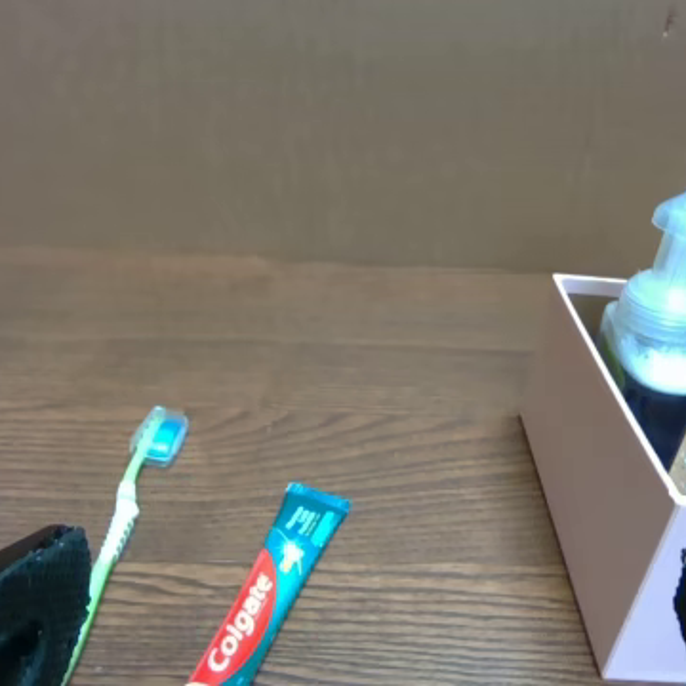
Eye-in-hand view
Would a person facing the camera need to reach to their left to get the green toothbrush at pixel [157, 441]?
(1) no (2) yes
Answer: (1) no
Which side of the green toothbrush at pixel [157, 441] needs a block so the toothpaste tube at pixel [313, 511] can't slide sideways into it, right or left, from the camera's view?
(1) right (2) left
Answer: (1) right
